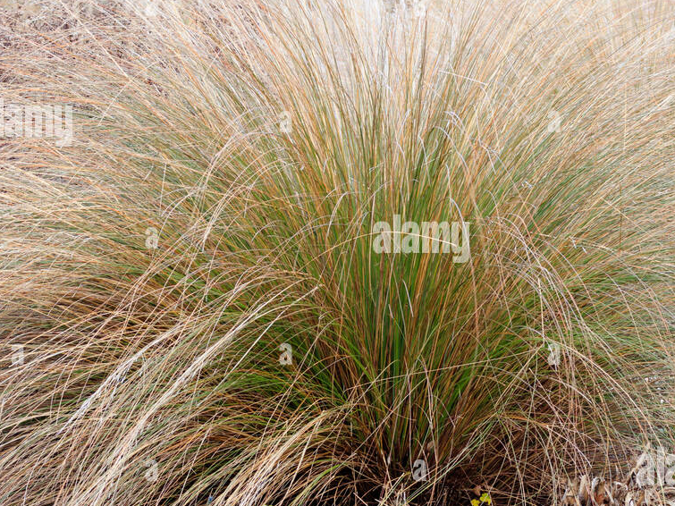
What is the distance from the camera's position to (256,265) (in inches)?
113

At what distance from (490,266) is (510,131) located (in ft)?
1.36

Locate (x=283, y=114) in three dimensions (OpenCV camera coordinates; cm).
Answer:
(-15, -38, 295)

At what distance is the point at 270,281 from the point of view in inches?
113

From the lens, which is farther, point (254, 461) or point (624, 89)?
point (624, 89)

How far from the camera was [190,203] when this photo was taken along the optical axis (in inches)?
121

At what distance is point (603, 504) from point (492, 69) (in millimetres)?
1271

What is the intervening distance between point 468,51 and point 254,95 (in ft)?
2.09

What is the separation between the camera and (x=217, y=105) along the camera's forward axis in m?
3.10

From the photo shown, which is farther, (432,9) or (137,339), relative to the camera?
(432,9)

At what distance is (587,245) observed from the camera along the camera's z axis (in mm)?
2889

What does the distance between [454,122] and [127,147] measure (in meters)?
1.06

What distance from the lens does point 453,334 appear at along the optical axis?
2823 mm

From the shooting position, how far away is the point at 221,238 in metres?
2.90

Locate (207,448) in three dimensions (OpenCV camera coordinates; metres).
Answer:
(-0.34, 0.51, 2.80)

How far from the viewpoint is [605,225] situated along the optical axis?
2.98 metres

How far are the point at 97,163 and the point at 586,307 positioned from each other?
4.91ft

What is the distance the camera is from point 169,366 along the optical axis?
9.09 ft

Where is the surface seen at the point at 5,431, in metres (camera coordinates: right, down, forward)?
(-0.91, 0.49, 2.98)

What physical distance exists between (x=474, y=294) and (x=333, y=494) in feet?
2.23
